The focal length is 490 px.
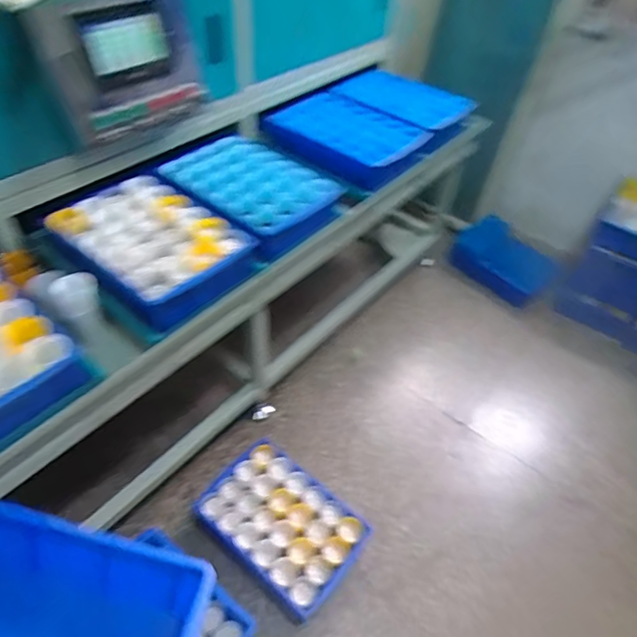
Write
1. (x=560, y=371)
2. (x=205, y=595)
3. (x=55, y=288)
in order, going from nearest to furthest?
1. (x=205, y=595)
2. (x=55, y=288)
3. (x=560, y=371)

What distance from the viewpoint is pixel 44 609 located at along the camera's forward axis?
535 mm

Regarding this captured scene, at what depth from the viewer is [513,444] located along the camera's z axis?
1.531 meters

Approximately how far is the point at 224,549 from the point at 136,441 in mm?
442

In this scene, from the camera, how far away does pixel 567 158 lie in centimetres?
185.0

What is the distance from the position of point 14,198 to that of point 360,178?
2.699 ft

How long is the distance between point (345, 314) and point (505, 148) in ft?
3.010

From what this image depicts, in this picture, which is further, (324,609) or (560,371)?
(560,371)

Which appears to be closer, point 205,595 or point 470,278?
point 205,595

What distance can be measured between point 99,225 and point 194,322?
311mm

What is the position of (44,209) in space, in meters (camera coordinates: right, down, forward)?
(-0.596, -0.238, 1.058)

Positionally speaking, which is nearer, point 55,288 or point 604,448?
point 55,288

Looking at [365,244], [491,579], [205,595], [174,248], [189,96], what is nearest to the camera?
[205,595]

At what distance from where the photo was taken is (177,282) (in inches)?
37.20

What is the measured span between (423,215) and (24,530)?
1.687 meters

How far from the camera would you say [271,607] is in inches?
48.08

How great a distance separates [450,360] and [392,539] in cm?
68.1

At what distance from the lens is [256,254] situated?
1.033 metres

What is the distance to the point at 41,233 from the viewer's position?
3.415 feet

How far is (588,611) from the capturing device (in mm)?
1208

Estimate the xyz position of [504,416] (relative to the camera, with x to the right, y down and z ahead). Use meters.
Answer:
(0.615, 0.325, 1.609)

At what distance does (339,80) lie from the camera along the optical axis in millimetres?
1666

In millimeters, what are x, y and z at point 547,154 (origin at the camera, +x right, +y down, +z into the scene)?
(875, -628, 1859)
